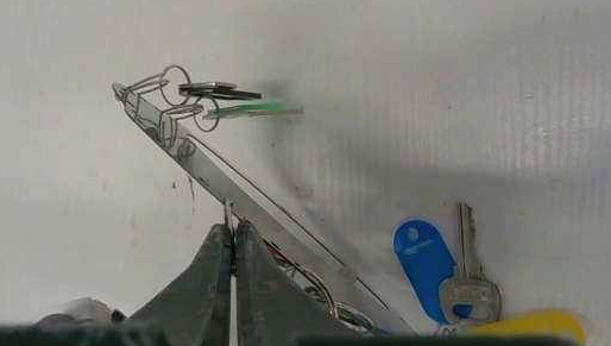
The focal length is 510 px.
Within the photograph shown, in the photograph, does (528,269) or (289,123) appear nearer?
(528,269)

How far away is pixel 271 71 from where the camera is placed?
28.5 cm

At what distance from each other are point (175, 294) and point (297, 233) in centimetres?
19.2

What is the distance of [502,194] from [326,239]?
0.09 m

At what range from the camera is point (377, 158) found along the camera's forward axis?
25.3 centimetres

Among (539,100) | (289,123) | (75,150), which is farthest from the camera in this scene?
(75,150)

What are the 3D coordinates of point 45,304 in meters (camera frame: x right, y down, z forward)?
(-0.236, 0.120, 0.440)

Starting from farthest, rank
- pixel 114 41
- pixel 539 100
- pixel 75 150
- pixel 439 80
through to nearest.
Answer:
1. pixel 75 150
2. pixel 114 41
3. pixel 439 80
4. pixel 539 100

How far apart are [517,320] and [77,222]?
32.8cm

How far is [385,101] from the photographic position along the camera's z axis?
0.816ft

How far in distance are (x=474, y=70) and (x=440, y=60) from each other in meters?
0.02

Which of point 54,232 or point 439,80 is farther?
point 54,232

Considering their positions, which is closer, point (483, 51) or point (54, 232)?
point (483, 51)

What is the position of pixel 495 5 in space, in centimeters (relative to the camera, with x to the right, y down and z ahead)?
(7.6, -6.9, 22.0)

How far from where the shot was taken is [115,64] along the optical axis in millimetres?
362

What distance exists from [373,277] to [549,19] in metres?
0.14

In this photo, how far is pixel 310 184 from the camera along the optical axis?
0.28 metres

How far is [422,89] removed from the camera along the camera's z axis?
0.24 meters

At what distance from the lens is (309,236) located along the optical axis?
10.91 inches

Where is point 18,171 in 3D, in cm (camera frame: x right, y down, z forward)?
(-27.1, -0.1, 45.4)

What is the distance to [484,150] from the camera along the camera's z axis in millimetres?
226

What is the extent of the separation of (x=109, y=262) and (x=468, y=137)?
279 mm

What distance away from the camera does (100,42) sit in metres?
0.37
